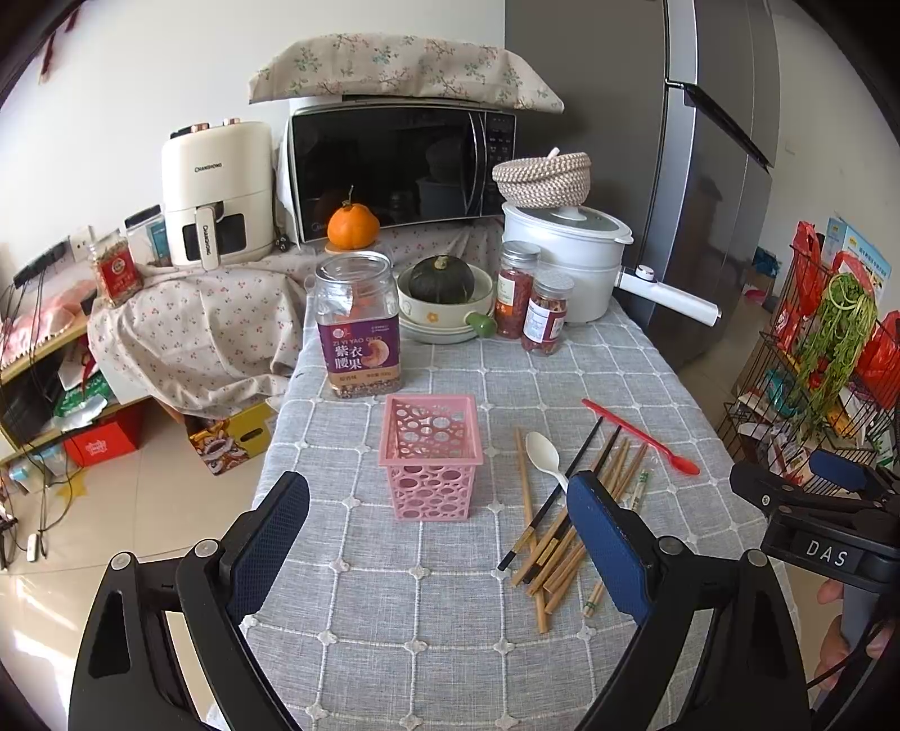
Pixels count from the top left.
Which vertical line of a 3x3 composition grid lies farther from the red spoon at (679,463): left or right?

left

If you subtract the horizontal image position of the nut jar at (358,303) from that of the red spoon at (679,463), measured from the left edge, is the result positive?

yes

If you read the image row by row starting at the top edge, which of the red spoon at (679,463) or the nut jar comes up first?

the nut jar

If I put my fingers on the left side of the white spoon at (541,452), from the camera's view, are they between the white spoon at (541,452) and the nut jar?

yes

